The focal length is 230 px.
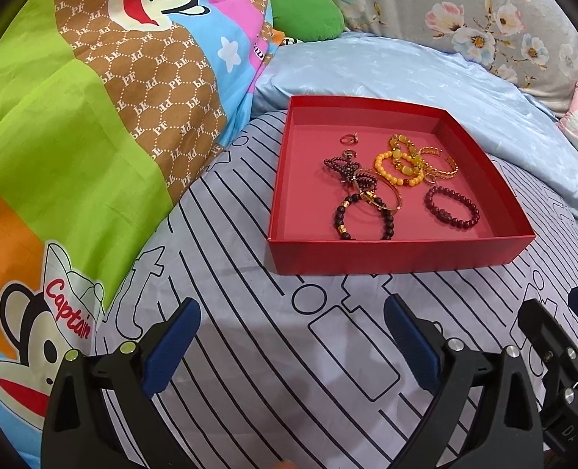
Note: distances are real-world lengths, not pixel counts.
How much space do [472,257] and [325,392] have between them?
157mm

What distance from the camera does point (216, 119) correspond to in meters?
0.28

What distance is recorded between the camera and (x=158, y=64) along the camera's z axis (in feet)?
0.61

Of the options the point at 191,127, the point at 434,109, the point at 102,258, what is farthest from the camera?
the point at 434,109

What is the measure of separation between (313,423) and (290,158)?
0.839 feet

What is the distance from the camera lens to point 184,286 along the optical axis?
0.18m

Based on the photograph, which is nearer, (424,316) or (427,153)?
(424,316)

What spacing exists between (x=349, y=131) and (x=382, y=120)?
0.06 meters

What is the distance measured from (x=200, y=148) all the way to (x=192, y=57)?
5.01 inches

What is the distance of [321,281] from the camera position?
178mm

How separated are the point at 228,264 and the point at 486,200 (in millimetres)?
287

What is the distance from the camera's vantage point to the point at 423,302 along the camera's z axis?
0.517 feet

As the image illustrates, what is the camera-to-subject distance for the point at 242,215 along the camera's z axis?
221 millimetres

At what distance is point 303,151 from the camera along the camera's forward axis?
0.902ft

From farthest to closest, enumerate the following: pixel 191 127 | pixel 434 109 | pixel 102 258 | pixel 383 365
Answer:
1. pixel 434 109
2. pixel 191 127
3. pixel 102 258
4. pixel 383 365

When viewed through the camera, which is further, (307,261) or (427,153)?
(427,153)

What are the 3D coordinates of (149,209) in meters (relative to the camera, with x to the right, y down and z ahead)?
(-0.143, -0.025, 0.209)

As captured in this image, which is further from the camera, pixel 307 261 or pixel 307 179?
pixel 307 179

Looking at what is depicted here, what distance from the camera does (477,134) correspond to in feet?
0.86

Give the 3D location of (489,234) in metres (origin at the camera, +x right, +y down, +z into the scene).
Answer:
(0.217, 0.001, 0.184)

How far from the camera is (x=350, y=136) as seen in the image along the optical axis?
288 millimetres

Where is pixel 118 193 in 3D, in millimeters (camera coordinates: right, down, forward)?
(-168, -40, 183)
